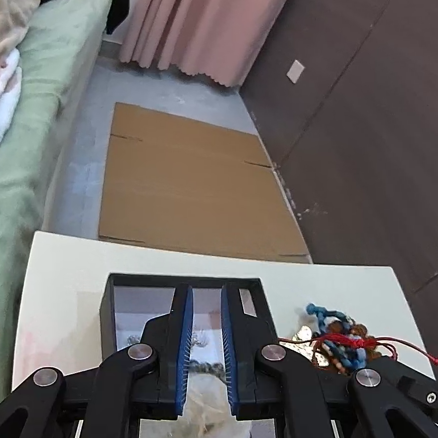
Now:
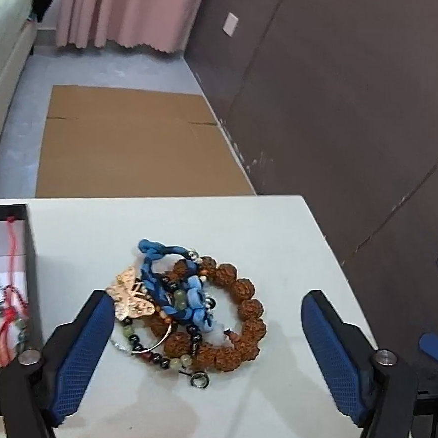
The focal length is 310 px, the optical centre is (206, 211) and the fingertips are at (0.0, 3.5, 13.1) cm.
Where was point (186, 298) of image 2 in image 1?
[355, 354]
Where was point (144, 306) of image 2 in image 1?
[321, 359]
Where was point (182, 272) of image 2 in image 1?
[338, 332]
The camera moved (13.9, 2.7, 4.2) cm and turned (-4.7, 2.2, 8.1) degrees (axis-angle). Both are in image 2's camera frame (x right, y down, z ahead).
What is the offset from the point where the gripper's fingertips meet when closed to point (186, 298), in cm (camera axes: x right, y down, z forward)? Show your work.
Same point in image 1: (355, 354)
Lens distortion: too large to triangulate
Depth by eye ~ 18.5 cm
Right of the camera = (x - centre x) * depth / focal length = (186 - 206) * 18.5 / 310 = -1.2 cm
Down from the camera = (y - centre y) * depth / focal length = (298 - 211) * 18.5 / 310 = 5.2 cm
From the fingertips = (right, down, depth) - fingertips = (-1.2, 5.2, 18.5) - (0.0, 3.5, 13.1) = (-1.2, 1.7, 5.4) cm
Between the fingers? no
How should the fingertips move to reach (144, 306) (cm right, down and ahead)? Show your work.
Same point in image 1: (321, 359)
Lens distortion: too large to triangulate
Depth by eye ~ 18.7 cm
Right of the camera ~ -3.9 cm
Down from the camera ~ 6.0 cm
From the fingertips = (right, down, depth) - fingertips = (-3.9, 6.0, 18.7) - (0.0, 3.5, 13.1) = (-3.9, 2.5, 5.6) cm
Between the fingers? no
